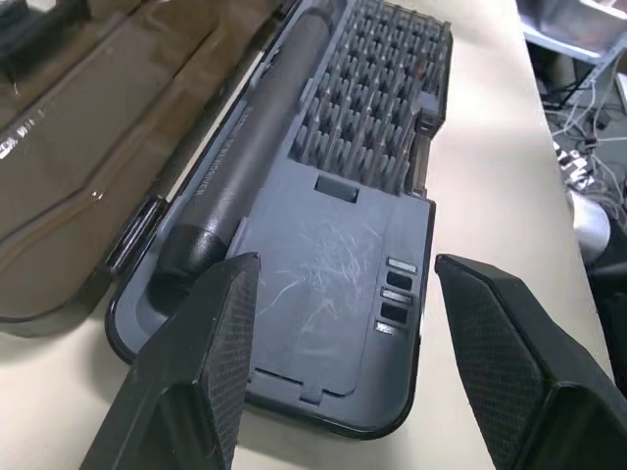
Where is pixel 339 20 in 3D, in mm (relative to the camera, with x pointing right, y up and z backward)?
(12, 104, -184)

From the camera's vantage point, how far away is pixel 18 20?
139mm

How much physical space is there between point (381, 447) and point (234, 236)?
0.07 m

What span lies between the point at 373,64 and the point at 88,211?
0.425ft

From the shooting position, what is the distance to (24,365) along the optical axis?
0.312 ft

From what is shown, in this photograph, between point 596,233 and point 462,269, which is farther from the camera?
point 596,233

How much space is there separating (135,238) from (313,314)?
56 mm

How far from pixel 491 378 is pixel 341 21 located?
6.78 inches

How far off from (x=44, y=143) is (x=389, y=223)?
0.376ft

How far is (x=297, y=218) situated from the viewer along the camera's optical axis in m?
0.12

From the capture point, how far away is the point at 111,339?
0.09 metres

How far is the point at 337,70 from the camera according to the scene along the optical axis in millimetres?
163

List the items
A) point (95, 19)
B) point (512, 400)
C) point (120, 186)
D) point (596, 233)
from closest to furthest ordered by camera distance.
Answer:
point (512, 400)
point (120, 186)
point (95, 19)
point (596, 233)

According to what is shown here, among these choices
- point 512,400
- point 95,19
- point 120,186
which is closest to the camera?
point 512,400

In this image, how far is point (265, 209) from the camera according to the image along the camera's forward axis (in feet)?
0.40

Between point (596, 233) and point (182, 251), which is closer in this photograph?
point (182, 251)

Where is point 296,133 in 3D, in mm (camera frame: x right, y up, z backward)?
(-6, 37, -140)

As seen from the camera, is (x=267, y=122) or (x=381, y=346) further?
(x=267, y=122)

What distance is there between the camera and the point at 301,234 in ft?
0.39

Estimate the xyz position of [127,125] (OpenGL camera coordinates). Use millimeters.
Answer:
(-65, 39, -134)

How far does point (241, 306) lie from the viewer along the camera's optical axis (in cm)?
9.2

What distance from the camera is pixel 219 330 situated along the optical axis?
0.07m
